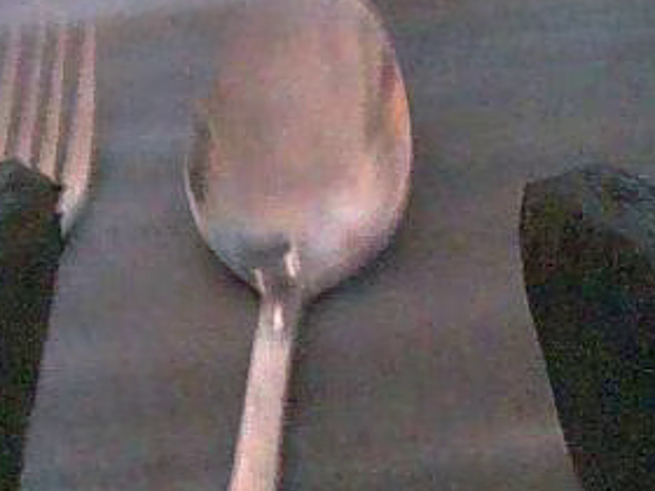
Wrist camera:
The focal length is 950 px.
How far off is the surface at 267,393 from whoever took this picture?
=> approx. 14.2 cm
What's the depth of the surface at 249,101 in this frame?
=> approx. 19.3 cm
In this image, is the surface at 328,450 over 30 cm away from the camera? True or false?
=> false
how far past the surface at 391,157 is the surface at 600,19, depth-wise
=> approx. 3.8 cm
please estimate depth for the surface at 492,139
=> approx. 18.4 cm
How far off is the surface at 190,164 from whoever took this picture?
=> approx. 18.1 cm
